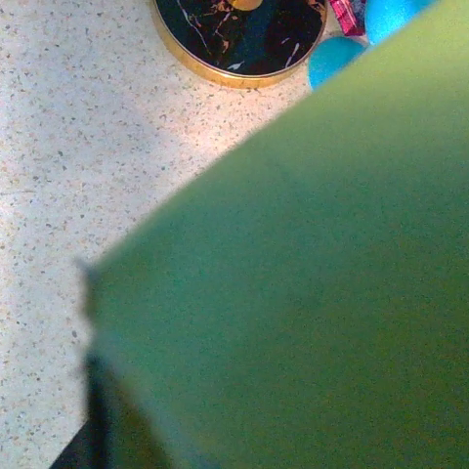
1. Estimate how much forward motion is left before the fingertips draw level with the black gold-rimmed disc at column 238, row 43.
28 cm
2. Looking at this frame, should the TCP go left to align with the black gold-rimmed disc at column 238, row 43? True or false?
true
